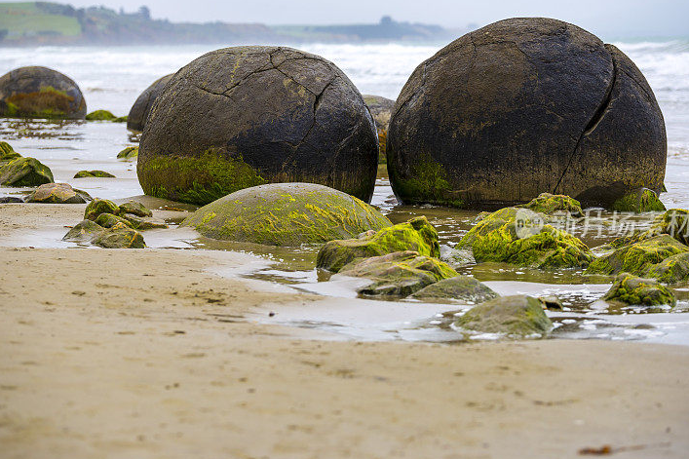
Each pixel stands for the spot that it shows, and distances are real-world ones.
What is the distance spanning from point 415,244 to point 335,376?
2593 mm

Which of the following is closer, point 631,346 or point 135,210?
point 631,346

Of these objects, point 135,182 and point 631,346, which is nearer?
point 631,346

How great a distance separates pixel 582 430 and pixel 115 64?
5009cm

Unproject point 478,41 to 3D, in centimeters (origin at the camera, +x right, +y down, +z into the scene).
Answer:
(124, -174, 770)

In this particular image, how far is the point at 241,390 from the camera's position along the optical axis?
2471 millimetres

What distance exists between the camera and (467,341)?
3.36 m

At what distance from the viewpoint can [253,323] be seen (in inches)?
138

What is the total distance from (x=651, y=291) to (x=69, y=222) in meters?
4.12

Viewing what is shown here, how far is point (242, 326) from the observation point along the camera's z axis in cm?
338

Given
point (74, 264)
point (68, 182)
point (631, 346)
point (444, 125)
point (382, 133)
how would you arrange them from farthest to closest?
point (382, 133)
point (68, 182)
point (444, 125)
point (74, 264)
point (631, 346)

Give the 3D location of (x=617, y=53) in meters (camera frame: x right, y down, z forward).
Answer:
(2.51, -1.63, 7.67)

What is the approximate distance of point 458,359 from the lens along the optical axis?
2962 millimetres

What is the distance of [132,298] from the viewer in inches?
147

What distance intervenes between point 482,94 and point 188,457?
584 centimetres

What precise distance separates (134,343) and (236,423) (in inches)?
31.7

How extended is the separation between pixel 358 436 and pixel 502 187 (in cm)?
547

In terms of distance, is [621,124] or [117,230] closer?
[117,230]

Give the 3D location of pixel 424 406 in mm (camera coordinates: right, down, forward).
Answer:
(233, 517, 2432)

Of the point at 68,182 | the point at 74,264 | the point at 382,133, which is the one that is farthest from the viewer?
the point at 382,133

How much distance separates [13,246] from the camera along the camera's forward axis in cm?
505

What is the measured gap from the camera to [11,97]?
1903 cm

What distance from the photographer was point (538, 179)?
24.1 ft
